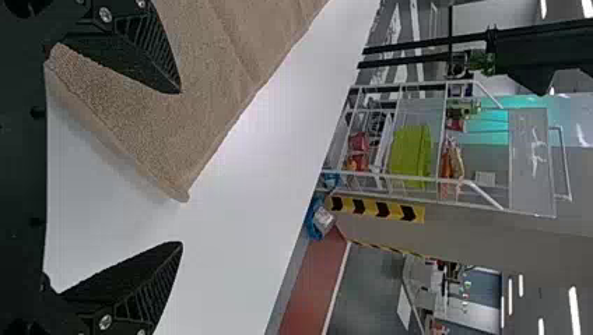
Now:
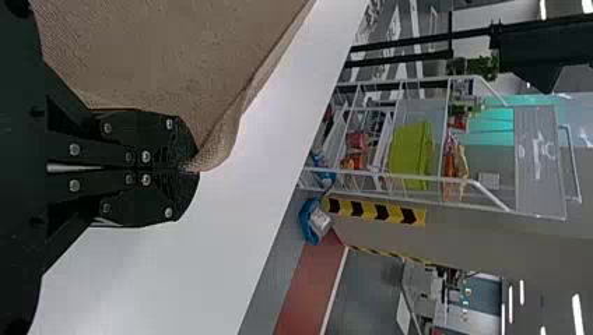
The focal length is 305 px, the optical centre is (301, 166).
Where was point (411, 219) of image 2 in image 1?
[411, 216]
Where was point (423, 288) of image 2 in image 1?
[423, 281]
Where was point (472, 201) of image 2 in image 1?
[467, 200]
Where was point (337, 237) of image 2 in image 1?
[340, 234]
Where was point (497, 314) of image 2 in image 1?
[496, 306]
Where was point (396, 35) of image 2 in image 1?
[396, 33]
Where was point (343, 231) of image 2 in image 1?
[345, 227]
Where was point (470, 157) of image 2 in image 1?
[467, 157]
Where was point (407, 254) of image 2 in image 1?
[408, 250]
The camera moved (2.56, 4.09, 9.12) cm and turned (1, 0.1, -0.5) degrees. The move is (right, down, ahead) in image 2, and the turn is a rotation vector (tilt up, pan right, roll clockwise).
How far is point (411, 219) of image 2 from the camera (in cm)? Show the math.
In image 1: (411, 216)
Lens distortion: small
Without the rotation = (411, 216) rotated by (-1, -0.1, 0.5) degrees = (410, 222)
Shift in y = 222 - 219 = 3 px, too small to triangulate
Depth ≈ 212.6 cm
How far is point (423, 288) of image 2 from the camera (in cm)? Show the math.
In image 1: (423, 281)
Lens distortion: small
Without the rotation = (423, 281) rotated by (-1, -0.1, 0.5) degrees = (422, 288)
Shift in x = 422 - 423 = -1 px, too small to triangulate
Depth ≈ 631.3 cm
